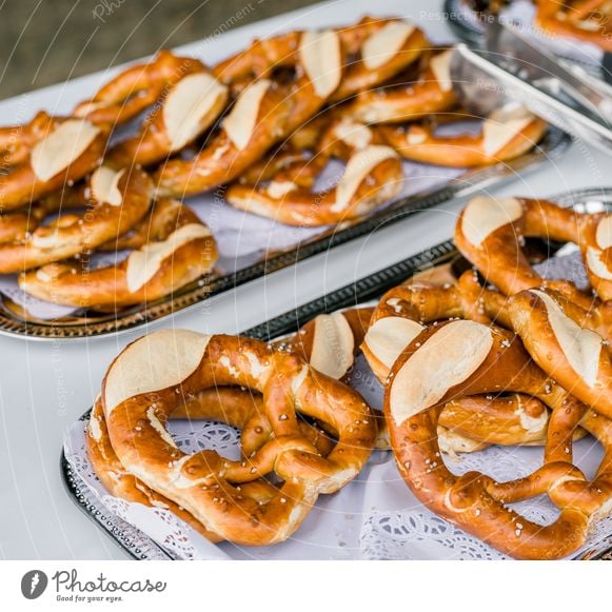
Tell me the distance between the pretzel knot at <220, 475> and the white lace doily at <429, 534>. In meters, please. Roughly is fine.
0.09m.
